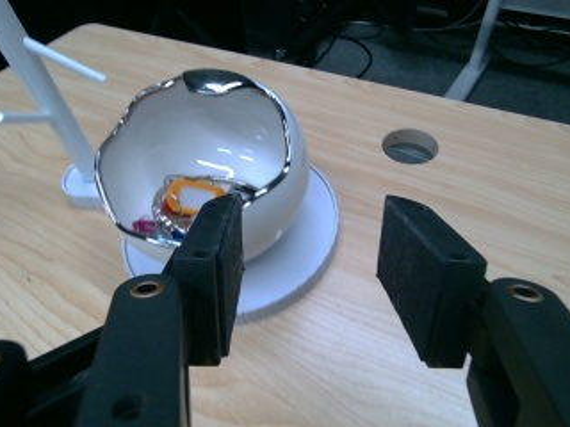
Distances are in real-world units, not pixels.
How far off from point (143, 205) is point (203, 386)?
12.5 cm

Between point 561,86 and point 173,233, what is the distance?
167.4 centimetres

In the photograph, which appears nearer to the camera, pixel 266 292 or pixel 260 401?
pixel 260 401

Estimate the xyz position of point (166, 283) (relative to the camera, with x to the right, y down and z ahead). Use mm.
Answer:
(-22, 13, 71)

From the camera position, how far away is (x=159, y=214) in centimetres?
24.9

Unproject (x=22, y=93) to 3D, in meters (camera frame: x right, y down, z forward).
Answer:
(-0.335, -0.153, 0.486)

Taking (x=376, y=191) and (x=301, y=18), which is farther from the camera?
(x=301, y=18)

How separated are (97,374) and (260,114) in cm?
22.2

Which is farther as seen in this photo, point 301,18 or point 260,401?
point 301,18

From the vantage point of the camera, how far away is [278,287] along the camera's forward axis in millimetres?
258

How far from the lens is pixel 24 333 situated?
270mm

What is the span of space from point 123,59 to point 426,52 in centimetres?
147.0

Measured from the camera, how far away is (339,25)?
180.3 centimetres

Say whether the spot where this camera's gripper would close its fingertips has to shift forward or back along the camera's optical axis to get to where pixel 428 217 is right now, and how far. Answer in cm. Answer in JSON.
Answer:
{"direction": "back", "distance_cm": 2.1}

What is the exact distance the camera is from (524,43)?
1.62 metres

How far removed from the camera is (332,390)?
0.746 feet

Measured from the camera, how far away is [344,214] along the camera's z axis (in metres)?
0.31

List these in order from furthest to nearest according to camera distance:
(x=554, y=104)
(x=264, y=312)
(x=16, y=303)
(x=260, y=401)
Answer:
(x=554, y=104) > (x=16, y=303) > (x=264, y=312) > (x=260, y=401)

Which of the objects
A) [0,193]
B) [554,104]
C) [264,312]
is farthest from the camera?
[554,104]

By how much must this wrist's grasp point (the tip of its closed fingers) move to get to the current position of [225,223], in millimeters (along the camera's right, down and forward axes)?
(-21, -4, -23)

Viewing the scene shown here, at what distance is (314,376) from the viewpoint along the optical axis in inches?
9.20

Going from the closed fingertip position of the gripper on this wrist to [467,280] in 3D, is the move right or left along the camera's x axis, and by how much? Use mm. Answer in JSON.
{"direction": "right", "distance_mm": 27}

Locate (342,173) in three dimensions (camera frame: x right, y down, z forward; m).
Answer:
(0.051, -0.035, 0.341)

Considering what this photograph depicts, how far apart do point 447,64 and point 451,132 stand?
141.4 centimetres

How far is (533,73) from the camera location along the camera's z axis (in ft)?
4.86

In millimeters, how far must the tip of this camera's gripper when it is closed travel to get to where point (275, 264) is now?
160

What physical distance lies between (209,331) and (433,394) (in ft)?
0.63
